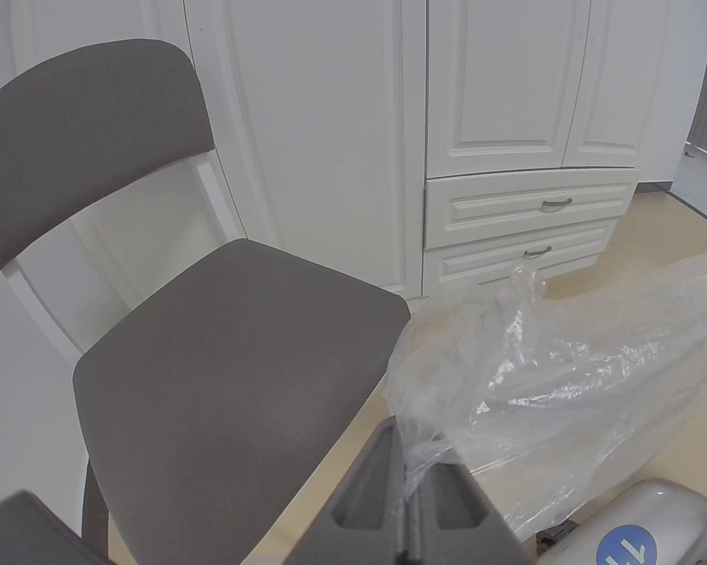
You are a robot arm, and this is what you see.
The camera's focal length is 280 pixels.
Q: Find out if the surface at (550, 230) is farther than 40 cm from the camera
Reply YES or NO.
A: YES.
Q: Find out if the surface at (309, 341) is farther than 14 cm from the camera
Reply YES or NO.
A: YES.
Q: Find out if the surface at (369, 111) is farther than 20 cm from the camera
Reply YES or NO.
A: YES.
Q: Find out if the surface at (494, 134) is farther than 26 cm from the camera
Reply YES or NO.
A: YES.
